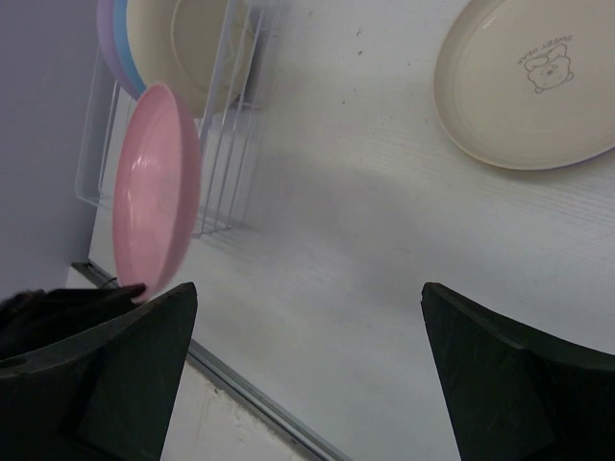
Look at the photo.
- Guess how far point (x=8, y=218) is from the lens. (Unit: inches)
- about 29.8 in
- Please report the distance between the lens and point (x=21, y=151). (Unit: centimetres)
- about 73.4 cm
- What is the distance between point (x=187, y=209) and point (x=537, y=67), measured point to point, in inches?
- about 13.1 in
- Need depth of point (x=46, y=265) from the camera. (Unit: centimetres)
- about 84.3 cm
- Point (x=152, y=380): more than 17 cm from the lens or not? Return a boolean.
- false
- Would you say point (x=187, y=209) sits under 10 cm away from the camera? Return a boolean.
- false
